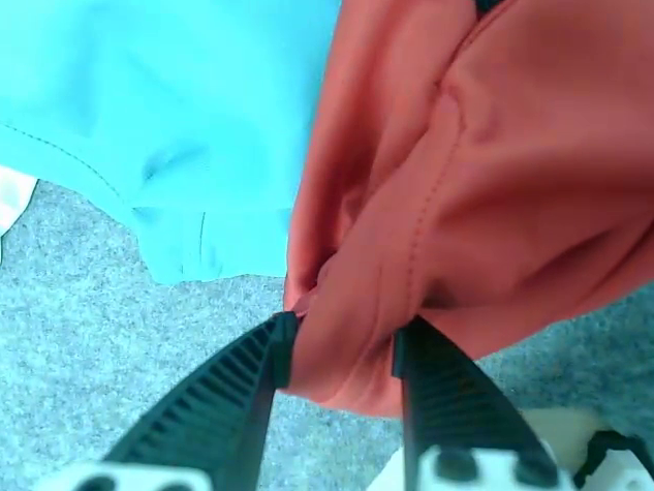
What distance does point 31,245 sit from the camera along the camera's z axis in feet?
0.788

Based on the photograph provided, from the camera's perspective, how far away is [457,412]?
88 millimetres

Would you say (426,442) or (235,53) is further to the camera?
(235,53)

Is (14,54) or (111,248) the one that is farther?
(111,248)

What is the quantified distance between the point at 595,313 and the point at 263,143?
0.502ft

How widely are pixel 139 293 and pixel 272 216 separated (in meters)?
0.091

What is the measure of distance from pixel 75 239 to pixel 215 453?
19.2 cm

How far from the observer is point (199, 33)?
0.136m

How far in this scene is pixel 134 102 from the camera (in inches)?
6.39

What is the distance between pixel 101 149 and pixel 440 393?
156mm

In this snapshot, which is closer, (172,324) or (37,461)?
(172,324)

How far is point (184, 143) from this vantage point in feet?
0.567

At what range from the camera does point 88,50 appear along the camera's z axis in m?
0.147

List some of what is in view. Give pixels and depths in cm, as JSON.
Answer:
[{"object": "smooth teal shirt", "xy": [172, 112], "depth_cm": 16.4}]

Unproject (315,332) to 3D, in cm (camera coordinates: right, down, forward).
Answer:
(-0.3, 2.3, 12.1)

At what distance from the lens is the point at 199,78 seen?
149mm

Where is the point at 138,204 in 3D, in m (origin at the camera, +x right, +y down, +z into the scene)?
(-0.077, -0.017, 0.191)

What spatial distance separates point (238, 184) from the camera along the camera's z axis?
0.172 metres
